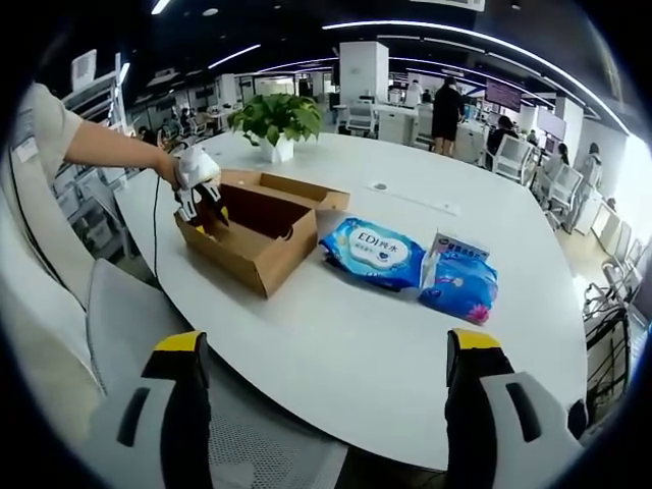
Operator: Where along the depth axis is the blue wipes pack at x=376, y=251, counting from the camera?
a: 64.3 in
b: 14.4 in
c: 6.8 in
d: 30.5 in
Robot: b
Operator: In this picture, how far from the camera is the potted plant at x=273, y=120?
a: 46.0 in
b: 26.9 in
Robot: b
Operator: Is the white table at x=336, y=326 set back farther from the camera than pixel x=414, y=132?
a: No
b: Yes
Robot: a
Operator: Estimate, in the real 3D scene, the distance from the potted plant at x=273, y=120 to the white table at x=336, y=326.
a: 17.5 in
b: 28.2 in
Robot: b
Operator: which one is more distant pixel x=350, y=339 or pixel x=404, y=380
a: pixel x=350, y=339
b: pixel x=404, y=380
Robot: a
